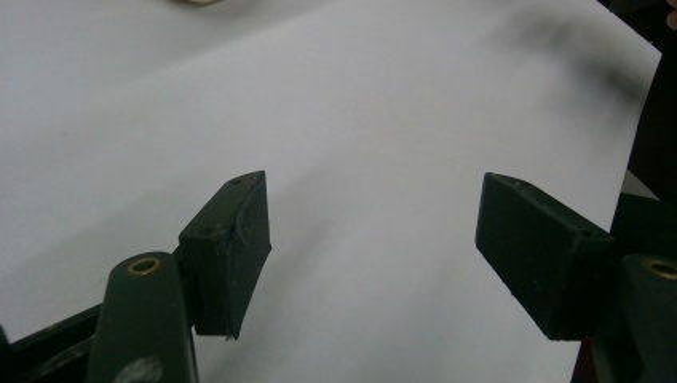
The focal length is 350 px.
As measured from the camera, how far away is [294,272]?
0.15 metres

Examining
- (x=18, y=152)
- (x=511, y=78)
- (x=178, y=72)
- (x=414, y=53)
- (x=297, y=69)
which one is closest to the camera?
(x=18, y=152)

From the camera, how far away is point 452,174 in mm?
212

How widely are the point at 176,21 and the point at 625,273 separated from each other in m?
0.22

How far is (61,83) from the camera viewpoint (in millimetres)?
155

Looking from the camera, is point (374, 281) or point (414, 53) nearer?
point (374, 281)

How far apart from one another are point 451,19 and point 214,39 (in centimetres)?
20.3

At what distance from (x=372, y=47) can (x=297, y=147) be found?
109 mm

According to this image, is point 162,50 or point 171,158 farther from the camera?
point 162,50

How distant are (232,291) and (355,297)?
90 millimetres

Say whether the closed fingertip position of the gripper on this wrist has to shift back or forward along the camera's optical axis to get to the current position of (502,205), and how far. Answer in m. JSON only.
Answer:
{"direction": "back", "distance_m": 0.018}

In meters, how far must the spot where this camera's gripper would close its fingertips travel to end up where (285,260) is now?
0.06

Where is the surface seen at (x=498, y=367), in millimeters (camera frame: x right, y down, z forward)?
(76, 84, 163)

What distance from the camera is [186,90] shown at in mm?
176

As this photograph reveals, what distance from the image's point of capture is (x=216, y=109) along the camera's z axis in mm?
177

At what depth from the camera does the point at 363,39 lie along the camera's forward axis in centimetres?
24.4

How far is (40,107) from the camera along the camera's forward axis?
0.15 meters

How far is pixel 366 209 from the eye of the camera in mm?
179

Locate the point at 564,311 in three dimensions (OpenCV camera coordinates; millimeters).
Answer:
(48, 26, 73)

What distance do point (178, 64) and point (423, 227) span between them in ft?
0.51

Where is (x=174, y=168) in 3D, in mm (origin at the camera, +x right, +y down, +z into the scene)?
(-74, -11, 155)

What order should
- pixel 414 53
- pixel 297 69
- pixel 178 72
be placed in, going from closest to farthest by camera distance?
pixel 178 72 < pixel 297 69 < pixel 414 53

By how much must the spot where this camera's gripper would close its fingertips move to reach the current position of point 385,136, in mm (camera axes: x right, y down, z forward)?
(18, -35, 96)

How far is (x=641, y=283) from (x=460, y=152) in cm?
17.1

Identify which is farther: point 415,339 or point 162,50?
point 162,50

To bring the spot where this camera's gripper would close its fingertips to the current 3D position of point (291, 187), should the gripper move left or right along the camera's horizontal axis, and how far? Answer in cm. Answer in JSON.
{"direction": "left", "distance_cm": 3.3}

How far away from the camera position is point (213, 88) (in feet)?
0.60
